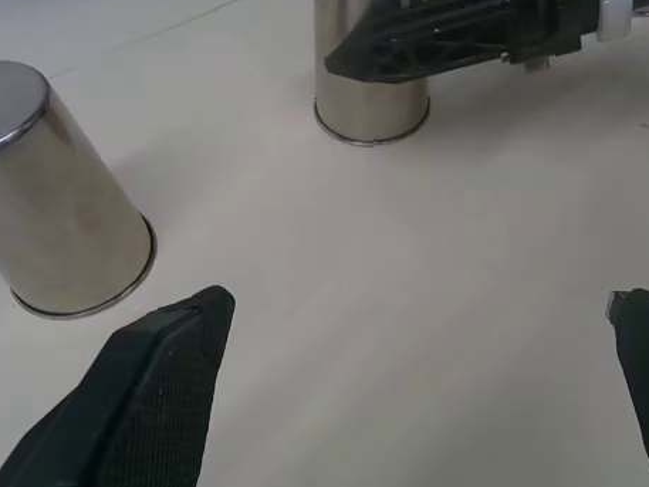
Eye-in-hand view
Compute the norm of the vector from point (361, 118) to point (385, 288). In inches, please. Approximately 3.6 inches
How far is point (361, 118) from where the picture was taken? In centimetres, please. Approximately 27.4 centimetres
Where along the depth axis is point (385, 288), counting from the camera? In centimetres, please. Approximately 22.9 centimetres
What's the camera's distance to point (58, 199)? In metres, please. Approximately 0.205 metres
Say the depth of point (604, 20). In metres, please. Approximately 0.198 metres
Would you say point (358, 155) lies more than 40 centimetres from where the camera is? No
